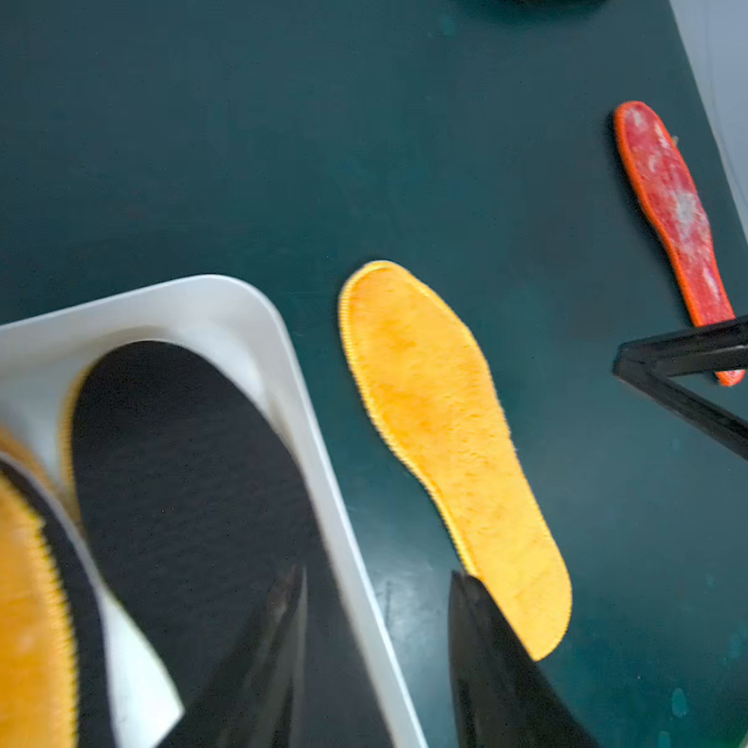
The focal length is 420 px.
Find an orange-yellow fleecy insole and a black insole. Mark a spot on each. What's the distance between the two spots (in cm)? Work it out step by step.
Orange-yellow fleecy insole: pixel (417, 364), depth ~ 23.3 cm
Black insole: pixel (189, 484), depth ~ 16.2 cm
Gap across the image ~ 10.3 cm
Depth gap = 23.3 - 16.2 = 7.1 cm
Distance = sqrt(gap across the image**2 + depth gap**2) = sqrt(10.3**2 + 7.1**2) = 12.5 cm
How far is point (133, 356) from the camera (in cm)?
16.3
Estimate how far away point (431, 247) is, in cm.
24.5
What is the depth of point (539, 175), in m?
0.289
